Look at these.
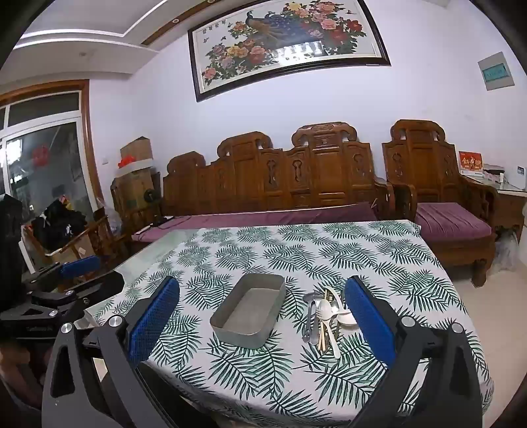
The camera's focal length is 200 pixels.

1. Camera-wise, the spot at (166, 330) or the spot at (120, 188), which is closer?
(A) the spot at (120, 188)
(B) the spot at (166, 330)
B
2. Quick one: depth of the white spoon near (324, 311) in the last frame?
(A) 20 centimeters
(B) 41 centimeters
B
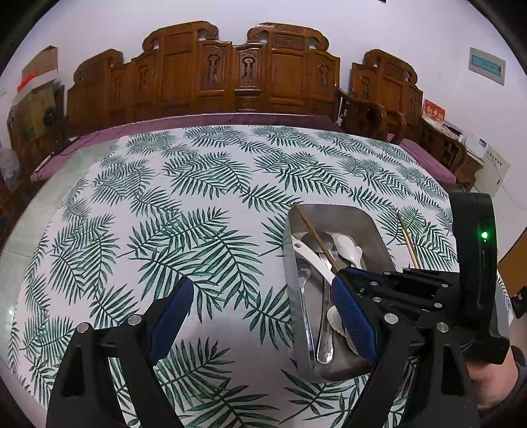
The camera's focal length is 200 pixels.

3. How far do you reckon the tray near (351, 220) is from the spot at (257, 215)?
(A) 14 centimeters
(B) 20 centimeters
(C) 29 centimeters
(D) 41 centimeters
A
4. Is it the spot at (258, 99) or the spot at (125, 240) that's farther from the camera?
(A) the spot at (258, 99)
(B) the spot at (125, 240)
A
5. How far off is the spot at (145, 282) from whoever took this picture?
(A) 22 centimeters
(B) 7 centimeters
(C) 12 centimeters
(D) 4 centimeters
A
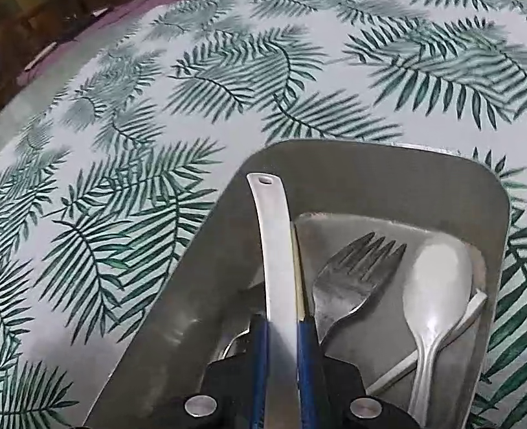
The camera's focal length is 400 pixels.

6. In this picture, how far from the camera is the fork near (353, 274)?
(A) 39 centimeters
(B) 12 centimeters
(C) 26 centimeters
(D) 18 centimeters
D
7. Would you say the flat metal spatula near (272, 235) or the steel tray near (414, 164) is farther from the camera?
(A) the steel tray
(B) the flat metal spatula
A
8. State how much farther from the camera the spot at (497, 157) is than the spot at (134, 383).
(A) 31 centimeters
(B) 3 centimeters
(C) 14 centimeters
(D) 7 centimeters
D
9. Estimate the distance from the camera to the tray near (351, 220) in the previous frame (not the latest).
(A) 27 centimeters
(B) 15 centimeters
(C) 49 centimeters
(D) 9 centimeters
A
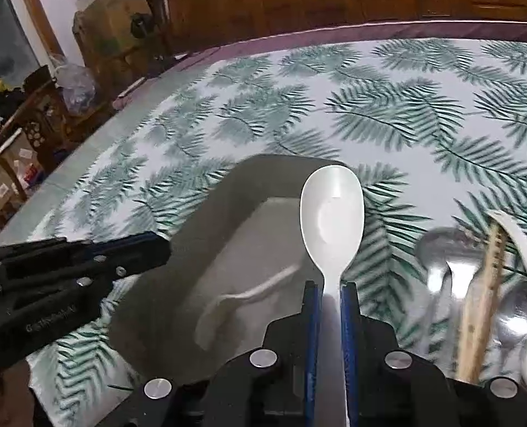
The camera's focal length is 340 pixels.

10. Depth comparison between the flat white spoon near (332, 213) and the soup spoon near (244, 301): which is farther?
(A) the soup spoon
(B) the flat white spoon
A
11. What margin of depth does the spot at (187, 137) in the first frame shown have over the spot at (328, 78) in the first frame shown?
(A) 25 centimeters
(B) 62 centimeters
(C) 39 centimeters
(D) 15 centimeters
B
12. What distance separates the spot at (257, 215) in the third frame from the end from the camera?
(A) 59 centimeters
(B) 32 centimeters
B
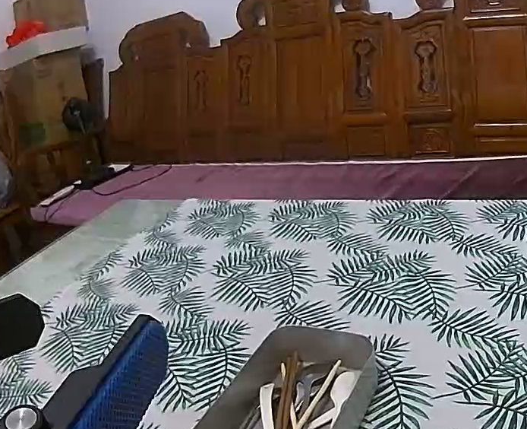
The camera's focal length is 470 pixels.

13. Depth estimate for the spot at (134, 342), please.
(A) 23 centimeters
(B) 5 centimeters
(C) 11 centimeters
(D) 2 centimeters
C
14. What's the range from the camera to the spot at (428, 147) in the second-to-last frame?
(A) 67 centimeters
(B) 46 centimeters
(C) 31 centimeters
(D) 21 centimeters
C
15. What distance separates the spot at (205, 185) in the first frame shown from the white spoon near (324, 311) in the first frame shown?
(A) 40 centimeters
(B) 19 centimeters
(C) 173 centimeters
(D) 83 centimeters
C
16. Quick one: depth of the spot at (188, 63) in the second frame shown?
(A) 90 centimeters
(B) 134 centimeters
A
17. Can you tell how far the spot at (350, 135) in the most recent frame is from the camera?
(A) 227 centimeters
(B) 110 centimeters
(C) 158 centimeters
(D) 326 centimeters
C
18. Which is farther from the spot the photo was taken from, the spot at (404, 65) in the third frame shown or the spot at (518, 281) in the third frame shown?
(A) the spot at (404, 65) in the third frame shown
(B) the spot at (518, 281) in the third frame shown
A
